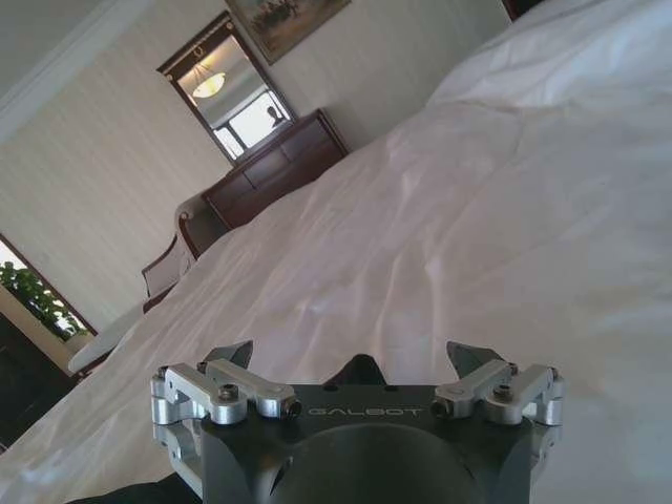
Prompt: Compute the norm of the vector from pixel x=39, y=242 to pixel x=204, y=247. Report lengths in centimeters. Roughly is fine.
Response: 202 centimeters

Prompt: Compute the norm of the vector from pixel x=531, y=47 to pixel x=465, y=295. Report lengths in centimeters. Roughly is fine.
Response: 61 centimeters

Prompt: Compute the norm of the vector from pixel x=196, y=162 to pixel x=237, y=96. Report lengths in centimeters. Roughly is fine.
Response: 70 centimeters

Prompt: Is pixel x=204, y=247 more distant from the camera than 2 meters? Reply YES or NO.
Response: YES

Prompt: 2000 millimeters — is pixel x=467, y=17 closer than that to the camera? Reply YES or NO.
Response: NO

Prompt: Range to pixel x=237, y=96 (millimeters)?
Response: 3429 millimeters

